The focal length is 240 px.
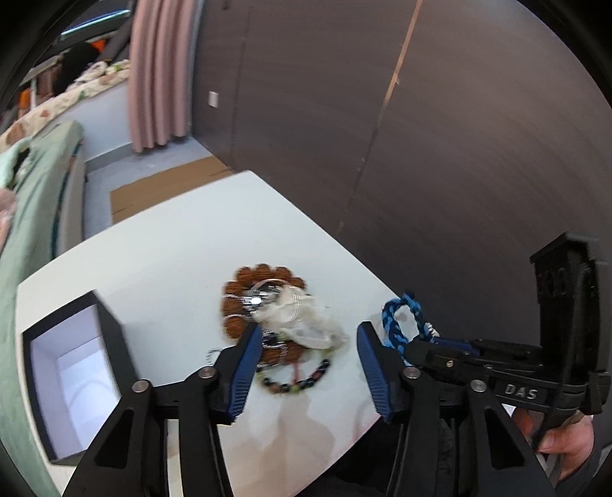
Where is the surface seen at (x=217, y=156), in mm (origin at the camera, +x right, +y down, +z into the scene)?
(-544, -653, 1232)

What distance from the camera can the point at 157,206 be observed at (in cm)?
27.8

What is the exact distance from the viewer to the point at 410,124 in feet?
1.442

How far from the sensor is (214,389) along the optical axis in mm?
72

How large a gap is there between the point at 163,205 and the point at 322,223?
0.606m

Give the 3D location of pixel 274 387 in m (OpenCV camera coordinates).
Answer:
(-0.027, 0.097, 0.167)

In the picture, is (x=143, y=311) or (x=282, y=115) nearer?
(x=143, y=311)

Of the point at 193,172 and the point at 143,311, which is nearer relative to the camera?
the point at 143,311

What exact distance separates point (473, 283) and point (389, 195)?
31.7cm

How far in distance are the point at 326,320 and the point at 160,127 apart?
5.323 ft

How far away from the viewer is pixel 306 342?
0.554 feet

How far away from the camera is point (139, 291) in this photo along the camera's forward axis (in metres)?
0.196

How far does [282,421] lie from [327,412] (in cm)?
3.7

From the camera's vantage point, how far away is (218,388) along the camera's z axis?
0.072 m

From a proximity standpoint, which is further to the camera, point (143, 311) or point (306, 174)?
point (306, 174)

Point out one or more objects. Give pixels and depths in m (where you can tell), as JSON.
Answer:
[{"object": "open square box", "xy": [111, 337], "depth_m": 0.128}, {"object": "curtain", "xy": [159, 73]}]

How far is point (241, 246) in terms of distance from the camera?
25.9 centimetres

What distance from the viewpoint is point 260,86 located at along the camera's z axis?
0.721 m
